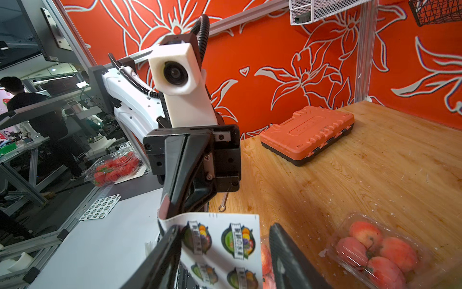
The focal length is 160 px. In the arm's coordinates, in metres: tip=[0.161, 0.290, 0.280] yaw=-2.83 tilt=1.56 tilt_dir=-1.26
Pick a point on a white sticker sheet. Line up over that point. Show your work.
White sticker sheet: at (225, 247)
Going straight down, the gripper lands at: (227, 233)
Offset right in the image ~ 0.000 m
Offset up in the image ~ -0.009 m
Image right, in the arm's axes = (cos(yaw), sin(yaw)) = (cos(-2.83), sin(-2.83)) = (-0.952, -0.307)
Image up, in the arm's axes = (-sin(yaw), cos(yaw)) = (0.307, -0.952)
Move = offset right * image right + offset up * image up = 0.000 * (-0.952, -0.307) + (-0.009) * (0.307, -0.952) = (-0.003, 0.009) m
Target = tip + move = (0.161, 0.290) + (-0.003, 0.009) = (0.158, 0.299) m
Distance to move = sqrt((-0.003)**2 + 0.009**2) = 0.009 m
Lined up before the move (within 0.02 m)? 0.009 < 0.02, so yes
